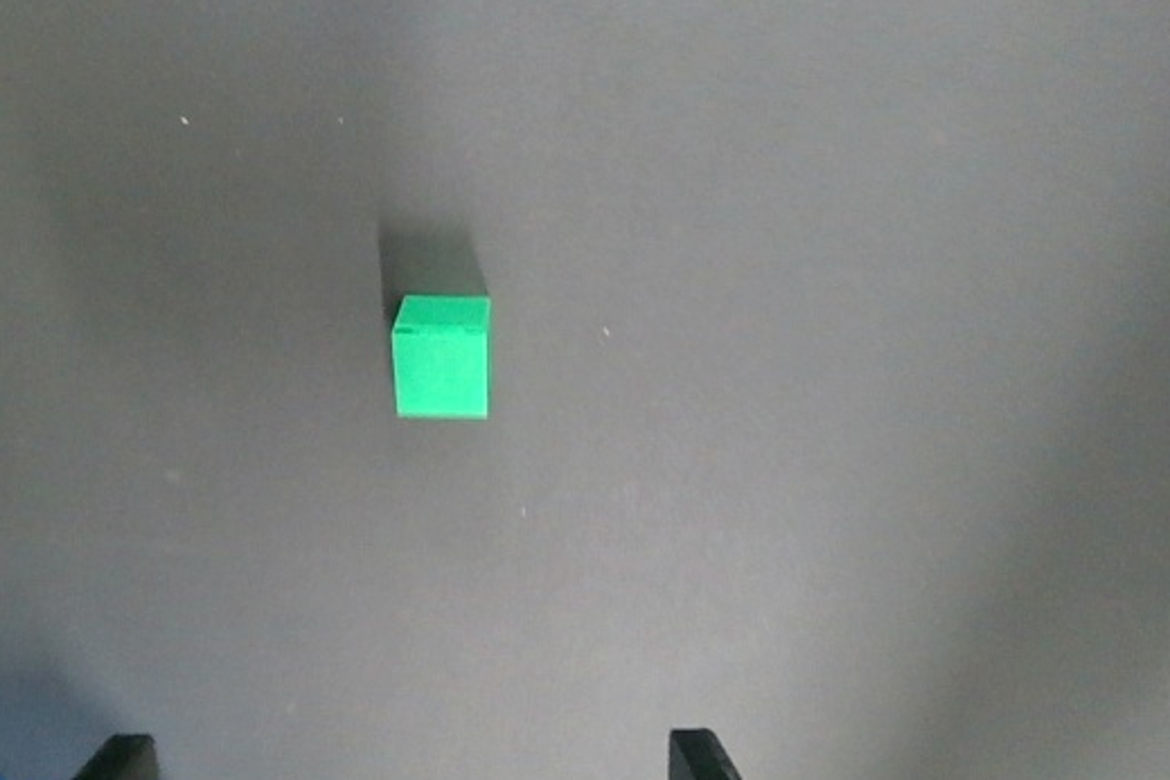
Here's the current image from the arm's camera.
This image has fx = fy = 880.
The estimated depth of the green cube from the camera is 32.1 centimeters.
